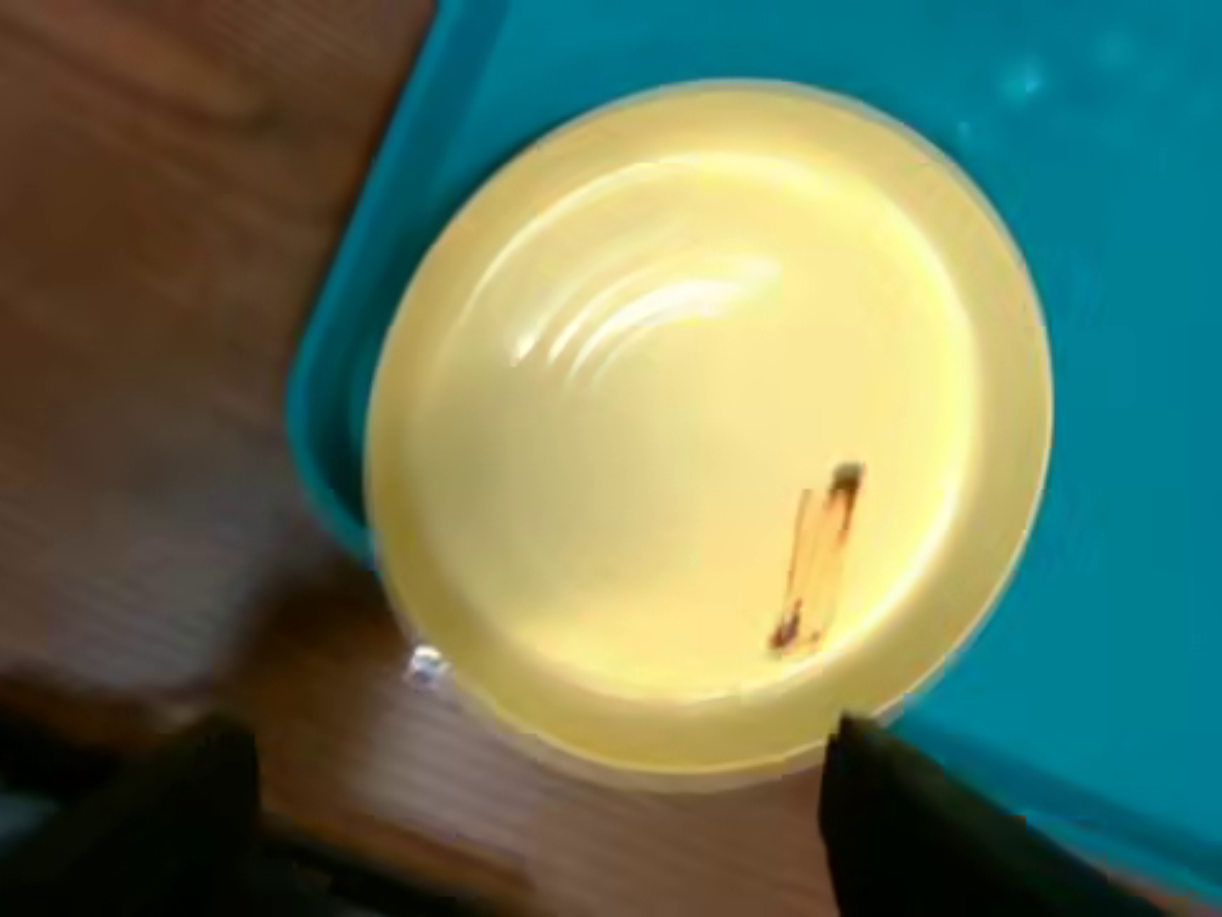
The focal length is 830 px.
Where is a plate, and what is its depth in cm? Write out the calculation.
Location: (709, 419)
Edge pixels: (431, 645), (990, 211)
Apparent span = √((990 - 431)² + (645 - 211)²) = 708 px
Real span ≈ 19.1 cm
Distance from the camera = focal length × real span / apparent span = 830 × 19.1 / 708 = 22.4 cm
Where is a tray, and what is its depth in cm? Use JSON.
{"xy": [1134, 709], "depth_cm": 28.4}
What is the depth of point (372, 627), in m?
0.257
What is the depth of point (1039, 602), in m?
0.268
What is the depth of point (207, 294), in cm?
22.5
